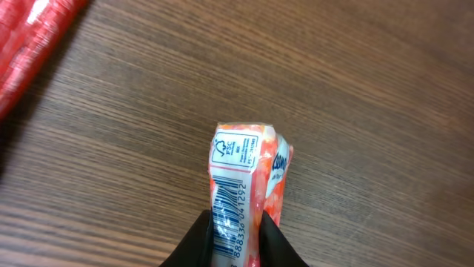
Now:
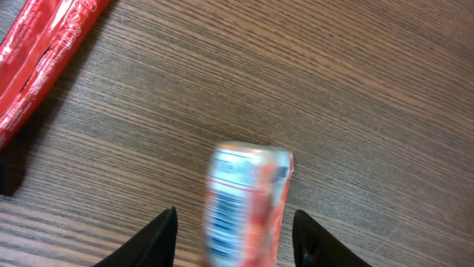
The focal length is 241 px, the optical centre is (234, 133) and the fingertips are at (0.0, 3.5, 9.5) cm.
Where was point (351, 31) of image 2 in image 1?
[323, 29]
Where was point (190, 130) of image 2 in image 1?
[169, 124]
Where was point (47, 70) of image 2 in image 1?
[23, 67]
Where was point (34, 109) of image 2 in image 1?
[11, 106]
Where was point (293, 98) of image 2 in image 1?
[269, 93]
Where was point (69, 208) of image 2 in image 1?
[48, 204]
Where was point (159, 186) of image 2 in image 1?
[139, 180]
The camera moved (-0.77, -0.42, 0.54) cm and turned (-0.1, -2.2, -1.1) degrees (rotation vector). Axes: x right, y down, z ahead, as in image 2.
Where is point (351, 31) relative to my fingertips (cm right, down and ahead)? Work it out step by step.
Match in image 1: (323, 29)
Lens distortion: small
Corrected for the turn = (323, 29) rotated by (0.1, 2.2, 1.1) degrees = (336, 29)
Parallax in x = 336 - 351 = -15 px
Pixels from centre = 336 - 234 = 102 px
Depth = (focal length * move right - pixels from centre * move ahead) / parallax = (241 * (-0.77) - 102 * 0.54) / (-15) = (-185.57 - 55.08) / (-15) = -240.65 / (-15) = 16.0 cm
Right of the camera = (x - centre x) * depth / focal length = (351 - 234) * 16.0 / 241 = 7.8 cm
Down from the camera = (y - centre y) * depth / focal length = (31 - 133) * 16.0 / 241 = -6.8 cm
From the fingertips = (right, down, depth) - fingertips = (7.8, -6.8, 16.0) - (0.0, 3.5, 9.5) = (7.8, -10.3, 6.5) cm
Between the fingers? no
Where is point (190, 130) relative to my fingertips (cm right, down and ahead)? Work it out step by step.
Match in image 1: (169, 124)
Lens distortion: small
Corrected for the turn = (169, 124) rotated by (0.1, 2.2, 1.1) degrees = (179, 123)
Parallax in x = 179 - 190 = -11 px
Pixels from centre = 179 - 234 = -55 px
Depth = (focal length * move right - pixels from centre * move ahead) / parallax = (241 * (-0.77) - (-55) * 0.54) / (-11) = (-185.57 - (-29.7)) / (-11) = -155.87 / (-11) = 14.2 cm
Right of the camera = (x - centre x) * depth / focal length = (190 - 234) * 14.2 / 241 = -2.6 cm
Down from the camera = (y - centre y) * depth / focal length = (130 - 133) * 14.2 / 241 = -0.2 cm
From the fingertips = (right, down, depth) - fingertips = (-2.6, -0.2, 14.2) - (0.0, 3.5, 9.5) = (-2.6, -3.7, 4.7) cm
Between the fingers? no
